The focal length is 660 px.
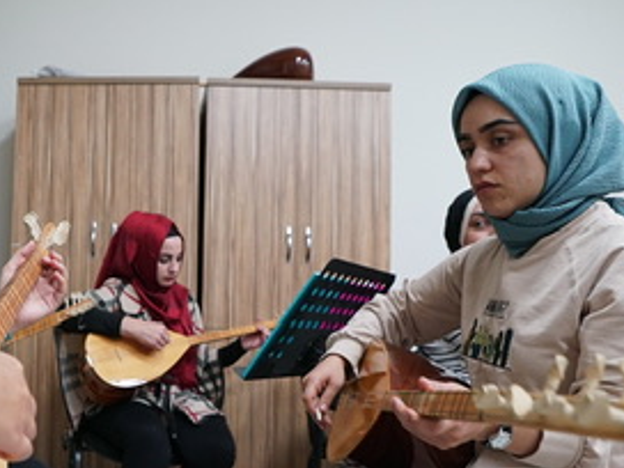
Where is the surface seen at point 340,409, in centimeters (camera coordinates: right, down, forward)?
(5, 39, 150)

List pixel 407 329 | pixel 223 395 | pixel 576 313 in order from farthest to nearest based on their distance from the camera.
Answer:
1. pixel 223 395
2. pixel 407 329
3. pixel 576 313

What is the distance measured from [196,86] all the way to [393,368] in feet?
6.36

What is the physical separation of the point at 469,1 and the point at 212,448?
8.99 ft

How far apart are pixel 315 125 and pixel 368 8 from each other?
943mm

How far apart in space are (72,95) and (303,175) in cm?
113

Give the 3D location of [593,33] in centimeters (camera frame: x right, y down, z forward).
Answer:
(140, -104, 400)

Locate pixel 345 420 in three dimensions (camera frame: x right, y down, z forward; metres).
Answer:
(0.06, 0.40, 1.45)

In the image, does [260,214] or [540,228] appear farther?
[260,214]

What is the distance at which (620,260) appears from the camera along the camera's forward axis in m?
1.23

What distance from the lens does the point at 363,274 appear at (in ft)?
5.53

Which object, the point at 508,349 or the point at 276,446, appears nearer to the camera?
the point at 508,349

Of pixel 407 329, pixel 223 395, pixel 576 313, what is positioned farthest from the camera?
pixel 223 395

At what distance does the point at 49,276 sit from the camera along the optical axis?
4.64ft

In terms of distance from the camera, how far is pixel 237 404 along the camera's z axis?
2964 mm

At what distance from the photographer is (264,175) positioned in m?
3.07

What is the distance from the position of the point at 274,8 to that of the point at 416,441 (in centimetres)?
276

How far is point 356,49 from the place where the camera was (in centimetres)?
370

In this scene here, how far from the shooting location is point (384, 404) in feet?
4.07

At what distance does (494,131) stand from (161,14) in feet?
8.45

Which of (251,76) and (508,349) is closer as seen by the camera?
(508,349)

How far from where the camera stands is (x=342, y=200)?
3143 mm

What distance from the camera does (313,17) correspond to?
144 inches
